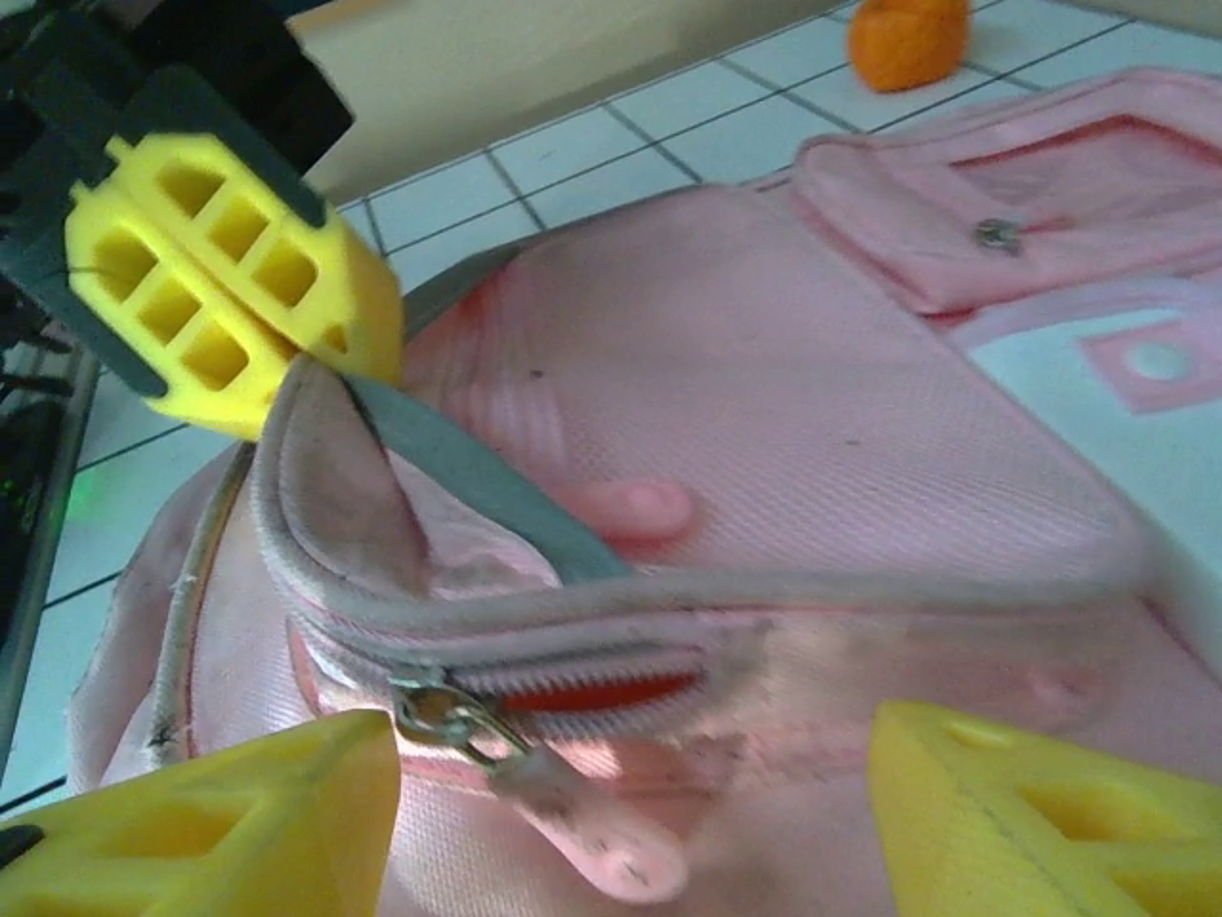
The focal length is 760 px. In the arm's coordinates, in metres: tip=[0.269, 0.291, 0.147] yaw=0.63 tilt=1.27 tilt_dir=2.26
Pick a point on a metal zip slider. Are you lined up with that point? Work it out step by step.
Metal zip slider: pixel (455, 723)
Where the gripper would land, going straight down: (680, 870)
Offset right in the picture ≈ -0.021 m
Offset up in the picture ≈ 0.005 m
Picture right, in the arm's axes = (cos(yaw), sin(yaw)) = (cos(0.63), sin(0.63)) = (0.808, 0.589)
Picture up, in the arm's axes = (-sin(yaw), cos(yaw)) = (-0.589, 0.808)
Move = offset right × picture right + offset up × picture up = -0.021 × (0.808, 0.589) + 0.005 × (-0.589, 0.808) = (-0.020, -0.008) m
New position = tip + move = (0.269, 0.291) + (-0.020, -0.008) = (0.249, 0.283) m
Distance to move = √((-0.020)² + (-0.008)²) = 0.022 m
Lined up (within 0.02 m)? 0.022 ≥ 0.02, so no
